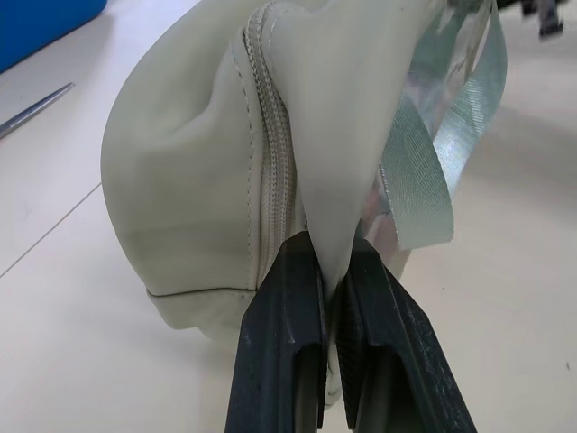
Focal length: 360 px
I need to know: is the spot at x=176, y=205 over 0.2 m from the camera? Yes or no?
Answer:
No.
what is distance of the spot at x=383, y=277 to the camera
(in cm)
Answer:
6.9 cm.
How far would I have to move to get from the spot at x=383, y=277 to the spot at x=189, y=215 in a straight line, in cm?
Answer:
6.2 cm.
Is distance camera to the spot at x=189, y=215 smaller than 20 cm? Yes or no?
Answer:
Yes.
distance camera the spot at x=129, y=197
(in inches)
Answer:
4.1 in.
